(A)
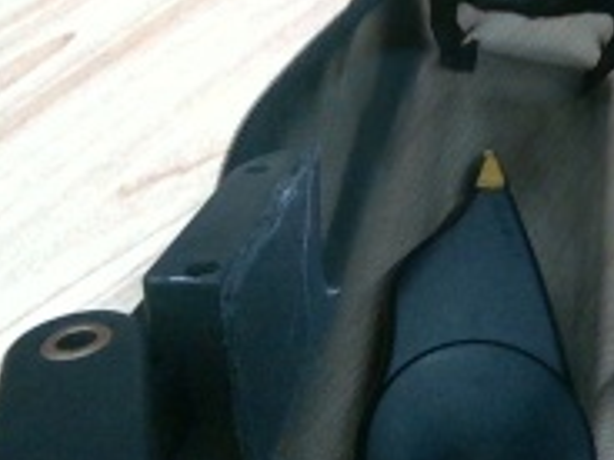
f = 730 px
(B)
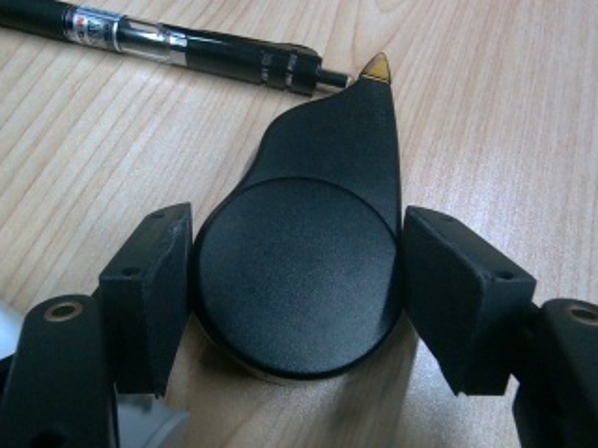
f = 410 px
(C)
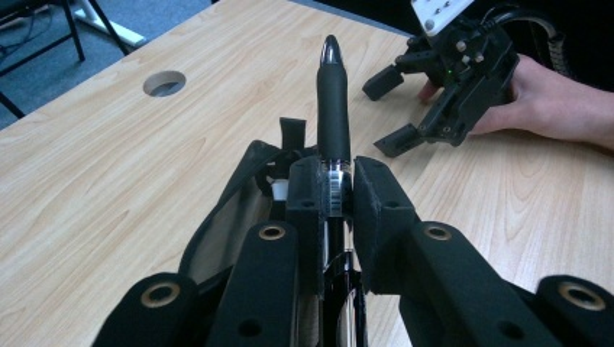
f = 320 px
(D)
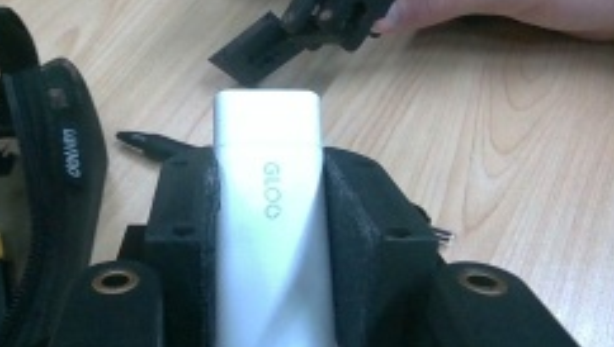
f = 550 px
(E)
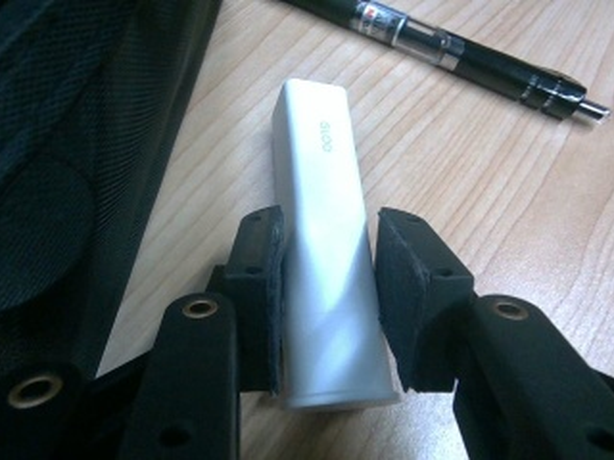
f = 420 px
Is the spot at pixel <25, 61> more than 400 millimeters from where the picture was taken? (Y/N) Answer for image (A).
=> N
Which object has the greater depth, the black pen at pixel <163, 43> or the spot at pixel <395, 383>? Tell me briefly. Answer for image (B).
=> The black pen at pixel <163, 43> sits farther back.
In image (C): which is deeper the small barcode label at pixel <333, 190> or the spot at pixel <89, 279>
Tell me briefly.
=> That would be the spot at pixel <89, 279>.
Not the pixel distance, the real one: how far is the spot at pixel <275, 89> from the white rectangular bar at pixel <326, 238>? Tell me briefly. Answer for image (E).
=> 75 millimeters
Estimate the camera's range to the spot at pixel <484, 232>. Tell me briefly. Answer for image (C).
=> I'd estimate 257 millimeters.
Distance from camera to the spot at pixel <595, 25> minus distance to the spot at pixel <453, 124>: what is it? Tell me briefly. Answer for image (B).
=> Close to 25 millimeters.
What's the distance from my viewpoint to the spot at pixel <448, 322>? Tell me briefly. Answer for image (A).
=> It's roughly 158 millimeters from the lens.
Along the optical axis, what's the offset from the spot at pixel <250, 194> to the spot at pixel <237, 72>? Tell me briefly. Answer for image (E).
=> 21 millimeters more distance.
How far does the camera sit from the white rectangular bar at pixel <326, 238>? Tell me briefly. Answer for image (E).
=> About 97 millimeters from the camera.
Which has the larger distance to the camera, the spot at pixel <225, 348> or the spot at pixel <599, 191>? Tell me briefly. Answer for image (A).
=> My answer is the spot at pixel <599, 191>.
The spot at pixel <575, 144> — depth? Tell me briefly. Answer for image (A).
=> 195 millimeters.
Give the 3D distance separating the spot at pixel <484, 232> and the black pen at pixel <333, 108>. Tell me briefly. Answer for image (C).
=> approx 208 millimeters
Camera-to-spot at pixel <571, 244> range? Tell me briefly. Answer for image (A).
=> 180 millimeters, roughly.
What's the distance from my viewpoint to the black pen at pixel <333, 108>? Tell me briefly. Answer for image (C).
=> 116 millimeters from the camera.
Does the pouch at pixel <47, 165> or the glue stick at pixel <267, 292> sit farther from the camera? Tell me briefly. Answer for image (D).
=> It's the pouch.
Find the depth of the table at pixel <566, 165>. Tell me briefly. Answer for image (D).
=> 263 millimeters, roughly.
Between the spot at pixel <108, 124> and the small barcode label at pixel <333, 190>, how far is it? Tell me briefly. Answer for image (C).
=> Roughly 321 millimeters.
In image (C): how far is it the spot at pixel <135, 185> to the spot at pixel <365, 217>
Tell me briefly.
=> About 263 millimeters.
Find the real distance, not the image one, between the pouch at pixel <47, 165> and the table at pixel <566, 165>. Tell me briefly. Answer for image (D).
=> About 219 millimeters, straight-line.
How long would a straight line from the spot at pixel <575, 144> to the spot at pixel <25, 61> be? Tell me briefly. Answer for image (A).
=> Close to 164 millimeters.
